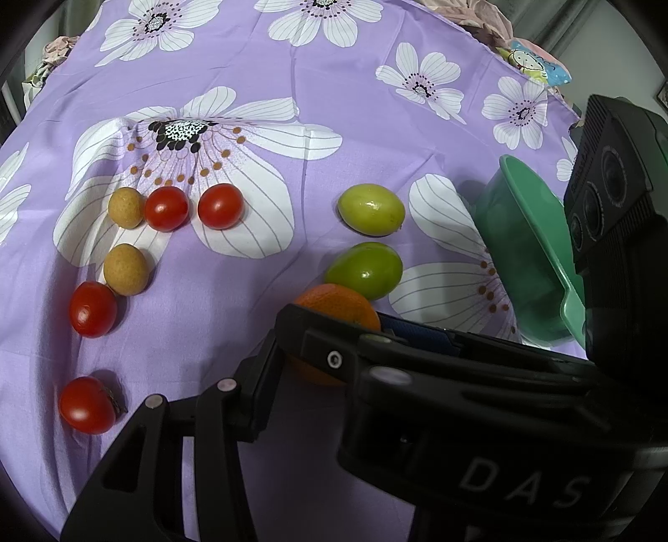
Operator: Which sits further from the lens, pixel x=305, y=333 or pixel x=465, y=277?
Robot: Pixel x=465, y=277.
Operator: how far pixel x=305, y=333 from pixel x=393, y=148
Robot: 19 centimeters.
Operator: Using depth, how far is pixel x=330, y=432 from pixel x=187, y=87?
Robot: 35 centimeters.
